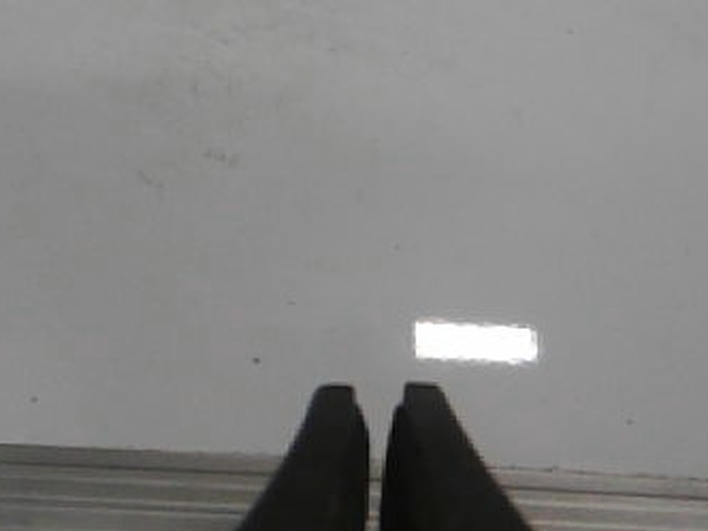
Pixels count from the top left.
The surface at [291, 214] is how far from the camera (mm)? No need to be exact.
Answer: 174 mm
how much further is the surface at [201, 265] than the surface at [433, 387] from the cam
Answer in mm. No need to be exact.
Answer: 59 mm
What's the as-the-crow-flies distance from the surface at [291, 214] to the surface at [163, 425] (mm)? No need to be exact.
Answer: 41 mm
Checking: how far is the surface at [306, 201] from my camera right now (mm)? No need to be exact.
Answer: 174 mm
camera to the surface at [73, 180] distance pls
Answer in mm. No need to be exact.
Answer: 174 mm
Check whether the distance from the camera to the surface at [163, 425] exceeds 300 mm. (Y/N)
Answer: N
Camera distance of the surface at [564, 15] (mm)? No need to be exact.
Answer: 172 mm
